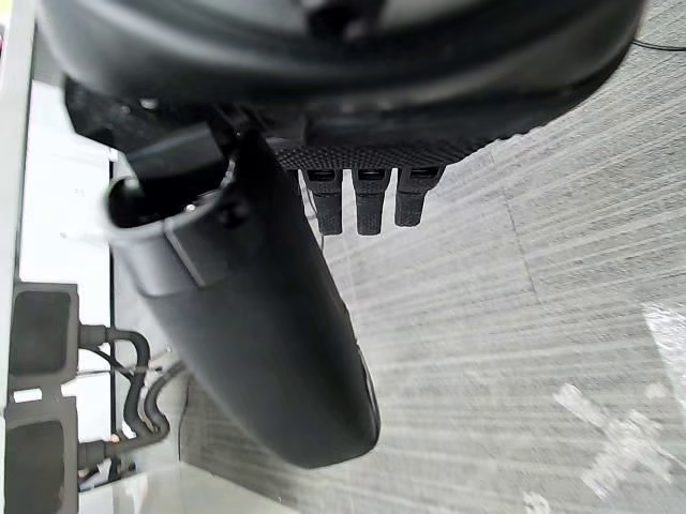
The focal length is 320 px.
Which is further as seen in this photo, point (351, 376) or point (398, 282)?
point (398, 282)

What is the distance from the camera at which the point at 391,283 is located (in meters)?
0.80

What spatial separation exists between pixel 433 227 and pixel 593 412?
431mm

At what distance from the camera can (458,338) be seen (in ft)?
2.23

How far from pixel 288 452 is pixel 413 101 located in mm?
73

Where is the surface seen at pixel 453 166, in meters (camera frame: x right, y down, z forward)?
(0.224, -0.205, 0.690)

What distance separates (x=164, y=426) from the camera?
1066mm

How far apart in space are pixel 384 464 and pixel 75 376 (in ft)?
2.79

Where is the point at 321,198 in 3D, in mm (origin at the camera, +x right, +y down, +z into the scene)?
(-12, -28, 140)

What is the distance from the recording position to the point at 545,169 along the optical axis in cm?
56.8

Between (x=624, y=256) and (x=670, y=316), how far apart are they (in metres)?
0.10

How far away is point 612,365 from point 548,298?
13.2 centimetres

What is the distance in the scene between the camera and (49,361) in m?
0.82

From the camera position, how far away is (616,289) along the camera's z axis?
0.50m

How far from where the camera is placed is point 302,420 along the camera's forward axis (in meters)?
0.06

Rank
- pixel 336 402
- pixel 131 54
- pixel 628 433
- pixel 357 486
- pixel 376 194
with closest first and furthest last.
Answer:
pixel 131 54, pixel 336 402, pixel 376 194, pixel 628 433, pixel 357 486

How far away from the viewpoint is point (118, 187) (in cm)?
5.4

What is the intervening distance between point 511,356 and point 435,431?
0.25 metres

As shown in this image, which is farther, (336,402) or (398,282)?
(398,282)

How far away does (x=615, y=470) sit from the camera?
19.16 inches

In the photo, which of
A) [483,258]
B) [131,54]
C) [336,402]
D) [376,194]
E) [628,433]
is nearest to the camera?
[131,54]

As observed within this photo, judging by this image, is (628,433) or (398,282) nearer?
(628,433)

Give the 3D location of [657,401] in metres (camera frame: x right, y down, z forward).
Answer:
(0.445, 0.200, 0.457)
